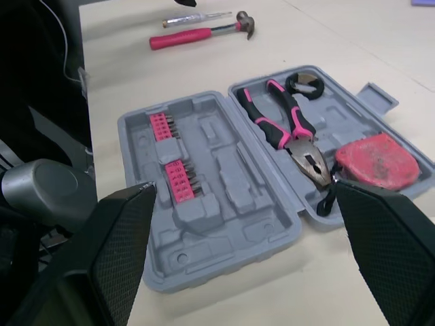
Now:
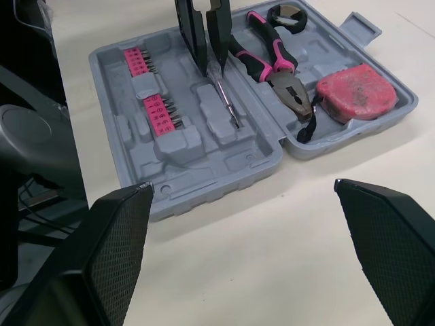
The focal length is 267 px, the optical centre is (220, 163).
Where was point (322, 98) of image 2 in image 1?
[341, 167]
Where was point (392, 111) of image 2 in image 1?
[415, 184]
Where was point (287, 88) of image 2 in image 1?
[305, 157]
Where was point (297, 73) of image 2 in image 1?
[315, 140]
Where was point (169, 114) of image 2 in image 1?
[189, 180]
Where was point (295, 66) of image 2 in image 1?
[313, 134]
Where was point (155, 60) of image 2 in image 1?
[178, 124]
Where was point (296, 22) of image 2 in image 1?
[314, 89]
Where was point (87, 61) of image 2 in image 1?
[115, 125]
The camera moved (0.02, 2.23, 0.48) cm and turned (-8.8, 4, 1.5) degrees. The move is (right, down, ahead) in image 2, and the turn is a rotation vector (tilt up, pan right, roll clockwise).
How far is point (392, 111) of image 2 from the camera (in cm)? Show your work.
Match in image 1: (415, 184)
Lens distortion: small
Without the rotation = (415, 184) rotated by (8.8, -4, -1.5) degrees = (388, 138)
Shift in y = 138 - 111 = 27 px
Pixels from centre = 138 - 163 = -25 px
Depth = (focal length * move down - pixels from centre * move ahead) / shift = (267 * 2.23 - (-25) * 0.48) / 27 = (595.41 - (-12)) / 27 = 607.41 / 27 = 22.5 cm
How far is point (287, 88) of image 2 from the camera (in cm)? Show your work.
Match in image 1: (305, 157)
Lens distortion: small
Without the rotation = (305, 157) rotated by (8.8, -4, -1.5) degrees = (285, 114)
Shift in y = 114 - 88 = 26 px
Pixels from centre = 114 - 163 = -49 px
Depth = (focal length * move down - pixels from centre * move ahead) / shift = (267 * 2.23 - (-49) * 0.48) / 26 = (595.41 - (-23.52)) / 26 = 618.93 / 26 = 23.8 cm
